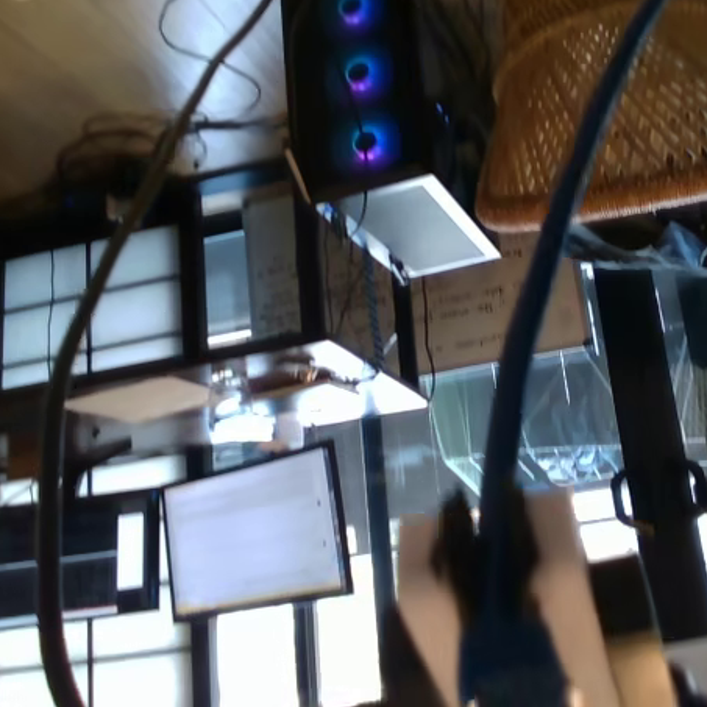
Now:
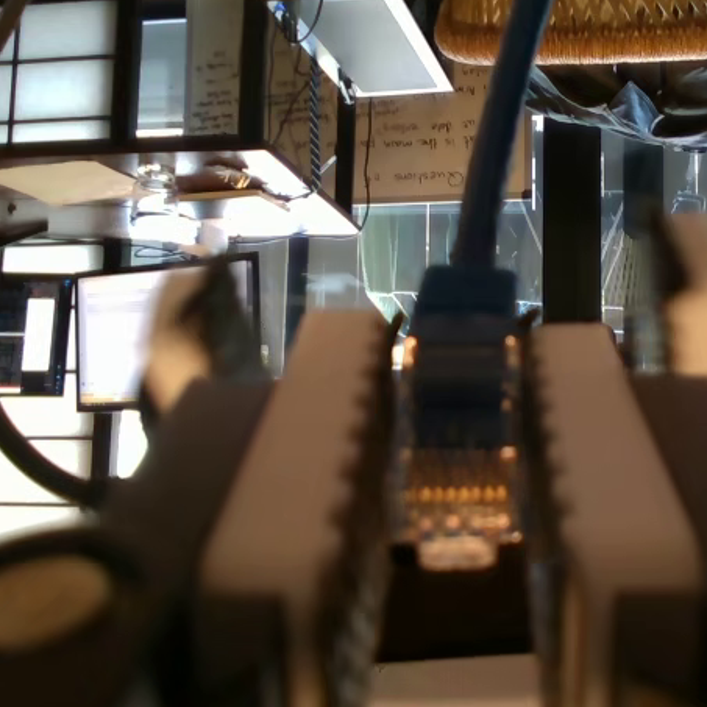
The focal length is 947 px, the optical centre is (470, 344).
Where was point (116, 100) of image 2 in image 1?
[185, 316]
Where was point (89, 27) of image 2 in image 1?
[155, 253]
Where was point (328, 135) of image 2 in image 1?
[387, 316]
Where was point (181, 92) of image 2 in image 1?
[246, 299]
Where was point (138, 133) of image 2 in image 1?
[209, 342]
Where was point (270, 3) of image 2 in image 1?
[319, 207]
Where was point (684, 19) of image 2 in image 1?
out of view
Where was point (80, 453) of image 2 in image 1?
[178, 667]
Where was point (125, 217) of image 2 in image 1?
[204, 424]
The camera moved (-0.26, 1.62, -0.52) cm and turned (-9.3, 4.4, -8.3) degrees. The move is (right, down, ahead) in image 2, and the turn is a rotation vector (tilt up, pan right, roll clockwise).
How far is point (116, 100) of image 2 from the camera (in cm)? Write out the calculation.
In image 1: (185, 316)
Lens distortion: small
With the camera's turn undone = (185, 316) rotated by (9.3, -4.4, 8.3) degrees = (115, 109)
Parallax in y = 109 - 100 = 9 px, too small to triangulate
Depth ≈ 251.8 cm
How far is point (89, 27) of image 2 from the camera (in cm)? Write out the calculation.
In image 1: (155, 253)
Lens distortion: small
With the camera's turn undone = (155, 253) rotated by (9.3, -4.4, 8.3) degrees = (89, 36)
Parallax in y = 36 - 27 = 9 px, too small to triangulate
Depth ≈ 255.1 cm
